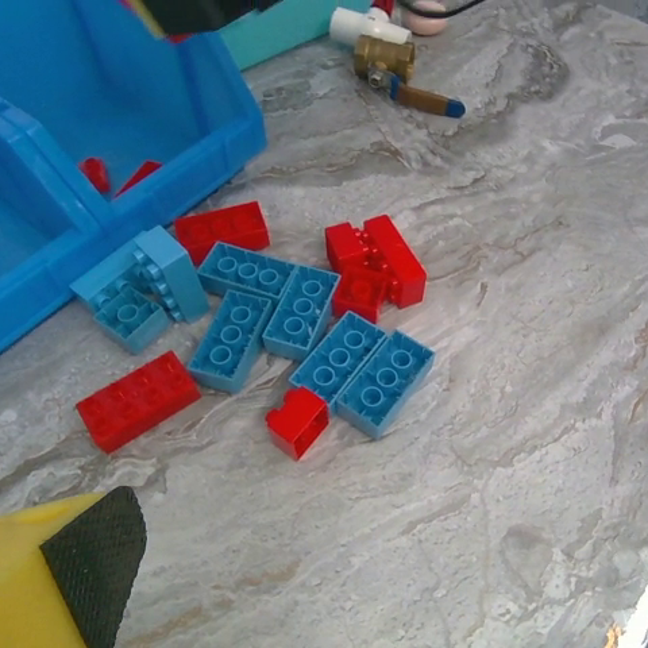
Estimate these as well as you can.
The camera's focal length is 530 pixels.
**Tell me the gap between the fingertips and the light blue brick located at (228, 350). (in millimetres)**
263

**How far is the red lego located at (157, 390) from me, looking through this camera in millimetres?**
320

**teleop check: sideways distance from claw to the red lego located at (157, 390) in millimetres? Use signs: + is right.**
-143

